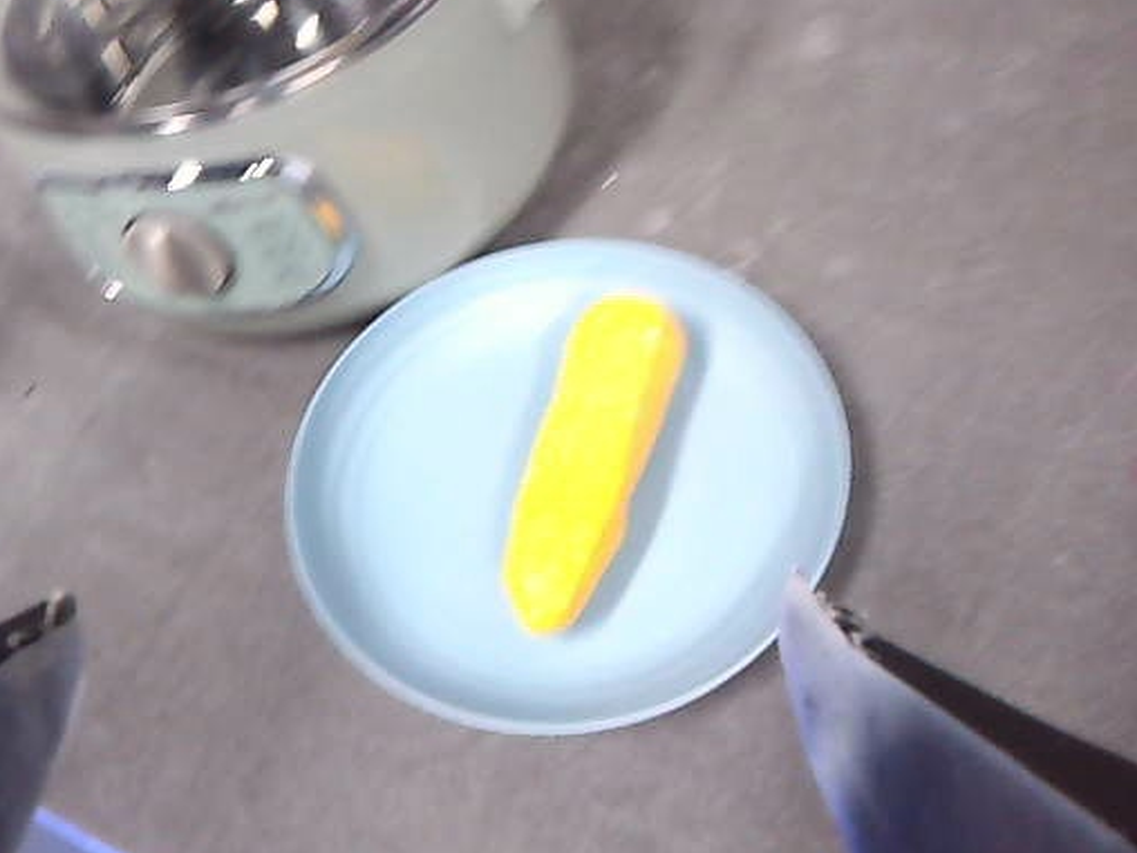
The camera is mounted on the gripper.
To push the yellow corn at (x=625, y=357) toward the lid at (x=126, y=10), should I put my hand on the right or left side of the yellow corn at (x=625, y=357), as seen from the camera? right
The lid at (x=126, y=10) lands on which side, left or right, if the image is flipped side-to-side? right
